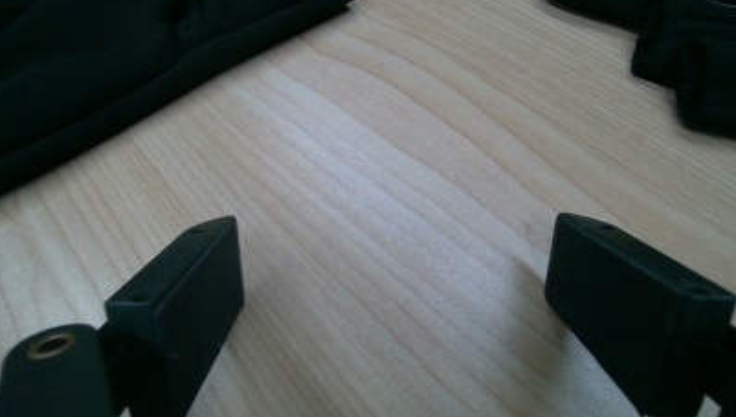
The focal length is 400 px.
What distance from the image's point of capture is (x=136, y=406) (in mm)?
59

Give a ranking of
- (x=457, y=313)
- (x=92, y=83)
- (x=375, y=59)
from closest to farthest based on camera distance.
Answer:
(x=457, y=313)
(x=92, y=83)
(x=375, y=59)

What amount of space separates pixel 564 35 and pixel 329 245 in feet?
0.401

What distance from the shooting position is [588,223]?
3.15 inches

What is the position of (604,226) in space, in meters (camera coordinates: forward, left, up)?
(0.079, -0.047, -0.004)

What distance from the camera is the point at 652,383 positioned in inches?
2.43

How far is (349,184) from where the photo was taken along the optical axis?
4.67 inches

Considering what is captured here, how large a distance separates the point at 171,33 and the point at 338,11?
0.207 feet

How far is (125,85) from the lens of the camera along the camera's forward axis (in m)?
0.126

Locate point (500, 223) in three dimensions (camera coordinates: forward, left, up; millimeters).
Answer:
(113, -37, -4)

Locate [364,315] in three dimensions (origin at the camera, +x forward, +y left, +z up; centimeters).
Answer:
(10.0, 0.1, -2.7)

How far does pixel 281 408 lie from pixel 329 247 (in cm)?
4.1

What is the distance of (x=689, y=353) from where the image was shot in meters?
0.058

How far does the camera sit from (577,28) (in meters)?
0.155

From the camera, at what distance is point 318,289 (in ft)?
0.338

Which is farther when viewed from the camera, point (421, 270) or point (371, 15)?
point (371, 15)

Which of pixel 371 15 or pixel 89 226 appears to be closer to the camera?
pixel 89 226

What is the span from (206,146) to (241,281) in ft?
0.167

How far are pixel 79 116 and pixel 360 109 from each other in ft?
0.289

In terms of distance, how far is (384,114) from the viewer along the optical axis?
132 mm

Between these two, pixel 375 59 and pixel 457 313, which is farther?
pixel 375 59

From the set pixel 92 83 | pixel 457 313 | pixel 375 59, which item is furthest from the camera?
pixel 375 59

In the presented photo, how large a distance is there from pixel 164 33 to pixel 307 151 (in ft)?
0.205
